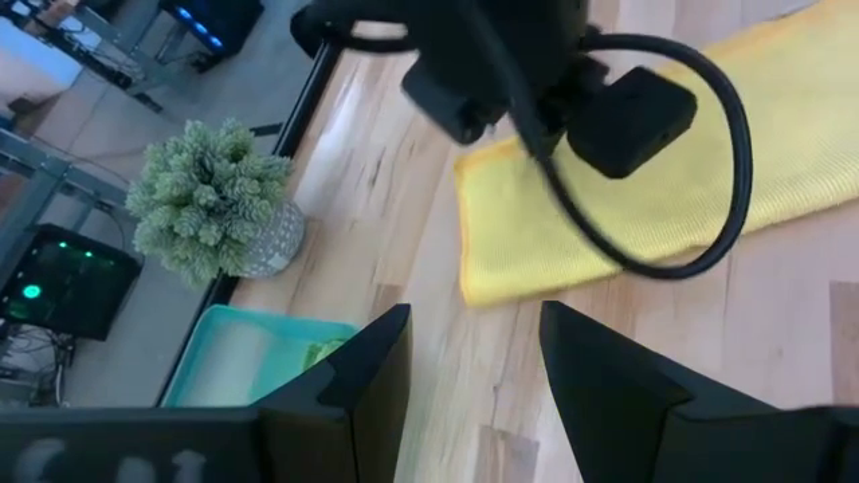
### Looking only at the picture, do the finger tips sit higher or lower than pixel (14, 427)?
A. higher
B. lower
A.

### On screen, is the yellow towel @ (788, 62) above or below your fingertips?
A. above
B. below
A.

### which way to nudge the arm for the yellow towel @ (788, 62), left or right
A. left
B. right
B.

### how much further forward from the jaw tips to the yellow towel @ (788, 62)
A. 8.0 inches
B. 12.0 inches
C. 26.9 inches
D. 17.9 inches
A.

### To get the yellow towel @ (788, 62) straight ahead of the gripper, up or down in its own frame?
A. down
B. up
B.

